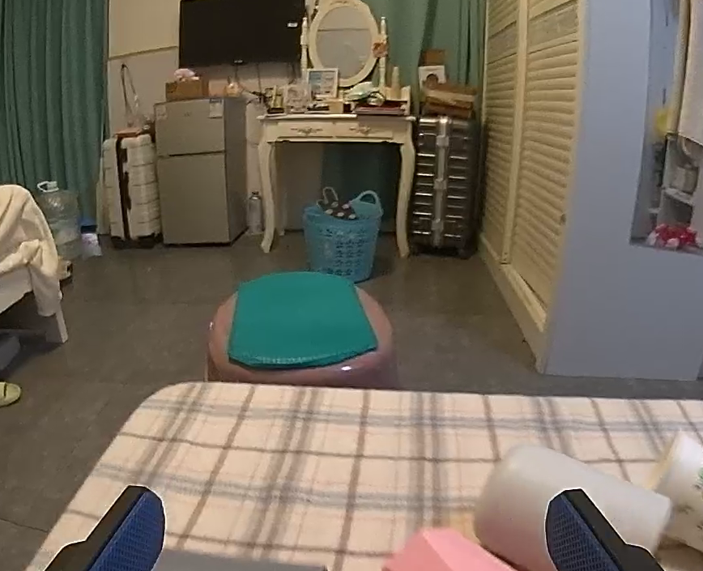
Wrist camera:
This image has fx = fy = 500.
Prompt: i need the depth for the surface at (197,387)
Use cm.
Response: 43.8

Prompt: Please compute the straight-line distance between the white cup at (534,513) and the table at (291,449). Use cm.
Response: 19.4

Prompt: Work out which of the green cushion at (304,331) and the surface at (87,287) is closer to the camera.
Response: green cushion at (304,331)

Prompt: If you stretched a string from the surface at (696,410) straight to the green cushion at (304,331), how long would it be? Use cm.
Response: 47.6

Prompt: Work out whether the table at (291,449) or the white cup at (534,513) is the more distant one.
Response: table

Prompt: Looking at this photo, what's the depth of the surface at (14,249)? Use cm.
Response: 129.9

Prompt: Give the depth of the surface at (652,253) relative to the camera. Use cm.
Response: 127.1

